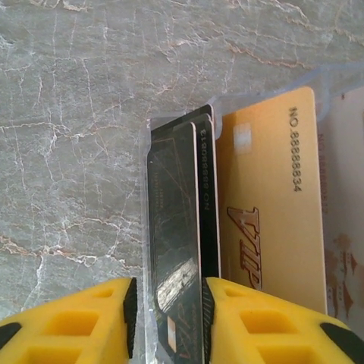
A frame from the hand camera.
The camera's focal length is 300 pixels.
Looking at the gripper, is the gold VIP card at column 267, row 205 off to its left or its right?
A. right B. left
A
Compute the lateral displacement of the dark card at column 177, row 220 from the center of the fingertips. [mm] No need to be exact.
right by 3 mm
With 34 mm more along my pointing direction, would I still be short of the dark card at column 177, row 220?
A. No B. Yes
A
